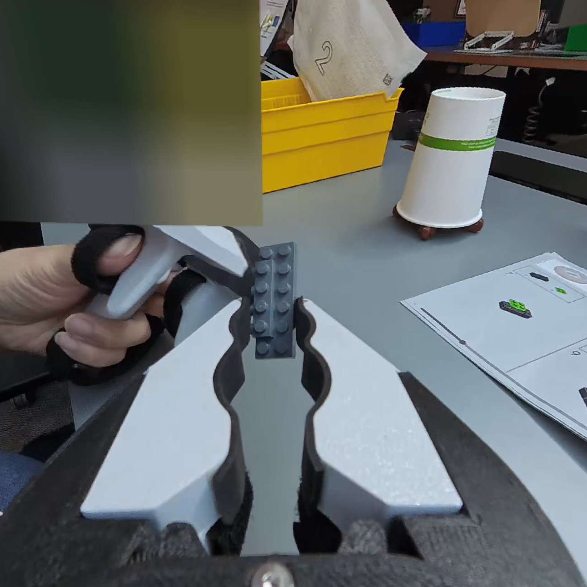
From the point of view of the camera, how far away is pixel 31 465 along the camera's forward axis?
20.7cm

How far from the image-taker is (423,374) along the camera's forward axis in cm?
24.8

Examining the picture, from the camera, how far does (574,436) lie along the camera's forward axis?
20.8 cm

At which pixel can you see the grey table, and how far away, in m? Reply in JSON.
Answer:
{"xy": [361, 295], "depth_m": 0.323}

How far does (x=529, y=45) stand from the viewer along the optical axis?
1885mm

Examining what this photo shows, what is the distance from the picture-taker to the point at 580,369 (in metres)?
0.245

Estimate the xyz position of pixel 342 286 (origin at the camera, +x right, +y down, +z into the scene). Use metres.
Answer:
(0.044, -0.004, 0.336)

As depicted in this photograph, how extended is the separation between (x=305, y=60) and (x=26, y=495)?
69.5cm

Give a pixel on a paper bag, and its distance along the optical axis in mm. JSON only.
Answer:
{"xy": [342, 17], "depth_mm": 542}

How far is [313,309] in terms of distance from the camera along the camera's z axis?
0.406 ft

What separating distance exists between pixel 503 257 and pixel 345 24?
1.286ft

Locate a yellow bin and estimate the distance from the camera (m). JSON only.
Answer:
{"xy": [324, 135], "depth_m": 0.515}

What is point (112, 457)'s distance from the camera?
68 millimetres

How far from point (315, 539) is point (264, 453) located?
5.2 centimetres

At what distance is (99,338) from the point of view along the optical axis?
20.3cm

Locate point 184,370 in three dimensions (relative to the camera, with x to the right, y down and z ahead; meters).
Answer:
(-0.028, 0.021, 0.093)

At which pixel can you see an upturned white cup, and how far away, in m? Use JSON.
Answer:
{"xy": [446, 159], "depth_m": 0.364}

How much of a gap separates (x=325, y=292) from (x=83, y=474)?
0.274 metres
